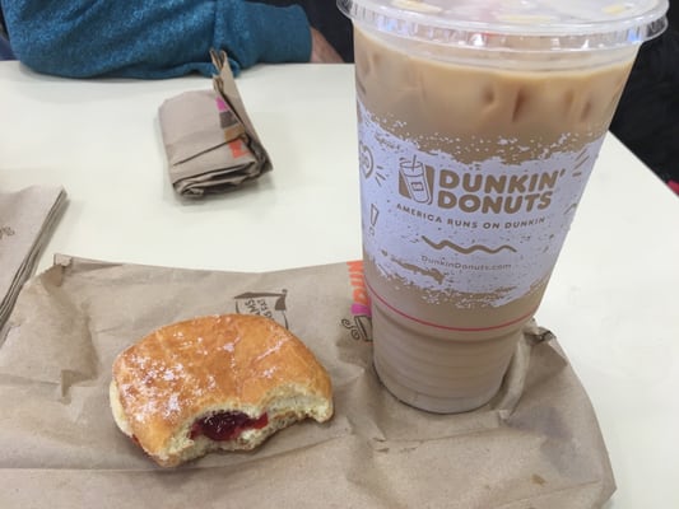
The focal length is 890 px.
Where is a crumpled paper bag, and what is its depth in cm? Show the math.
Location: (210, 138)
Opposite edges: (212, 54), (214, 192)
Size in pixels = √((214 - 212)² + (192 - 54)²) = 138 px
Physical size ≈ 12.5 cm
Distance from the camera = focal length · physical size / size in pixels = 890 · 12.5 / 138 = 80.6 cm
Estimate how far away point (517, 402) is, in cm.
57.7
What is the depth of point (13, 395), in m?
0.554
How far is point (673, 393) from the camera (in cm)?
59.5
